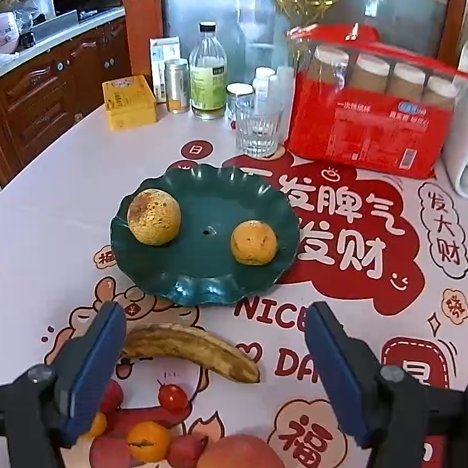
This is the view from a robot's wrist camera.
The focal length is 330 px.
Would placing the round yellow-orange fruit at pixel (154,211) require less free space than placing the orange at pixel (148,440)?
A. no
B. yes
A
Working up from the photo's lower edge, would the round yellow-orange fruit at pixel (154,211) be met sooner than the orange at pixel (148,440)?
A. yes
B. no
B
If the round yellow-orange fruit at pixel (154,211) and the orange at pixel (148,440) swapped places, would the round yellow-orange fruit at pixel (154,211) end up closer to the camera than it is now?
A. no
B. yes
B
Tearing strips off a print of this image starting at its bottom, which of the orange at pixel (148,440) or the round yellow-orange fruit at pixel (154,211) is torn away first?
A. the orange
B. the round yellow-orange fruit
A
If the round yellow-orange fruit at pixel (154,211) were slid straight up to the top edge of the photo, would it still be in the left half?
A. yes
B. no
A
